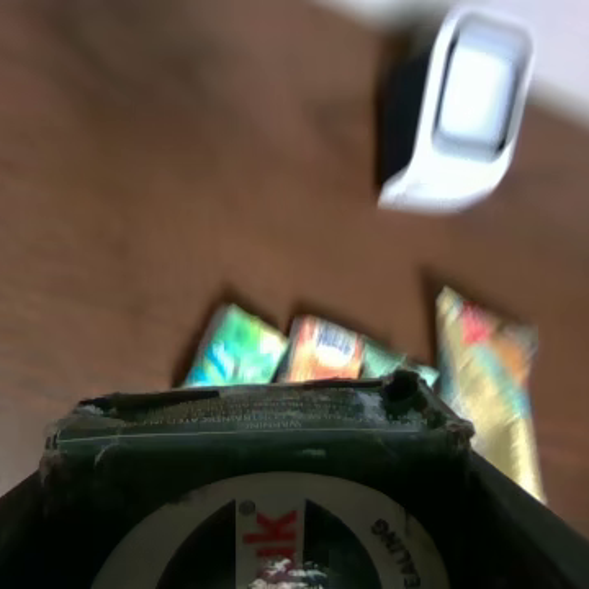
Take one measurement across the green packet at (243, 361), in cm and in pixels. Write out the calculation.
Actual size: about 5.0 cm
Opposite edges: (203, 343), (272, 374)
Apparent size = sqrt((272 - 203)^2 + (374 - 343)^2) = 76 px
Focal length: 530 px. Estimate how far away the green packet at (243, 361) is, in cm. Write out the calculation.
Depth = focal length * actual size / apparent size = 530 * 5.0 / 76 = 34.9 cm
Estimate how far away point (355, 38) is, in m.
0.43
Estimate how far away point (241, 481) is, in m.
0.07
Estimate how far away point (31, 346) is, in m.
0.33
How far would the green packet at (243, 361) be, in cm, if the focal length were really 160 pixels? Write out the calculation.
Depth = focal length * actual size / apparent size = 160 * 5.0 / 76 = 10.5 cm
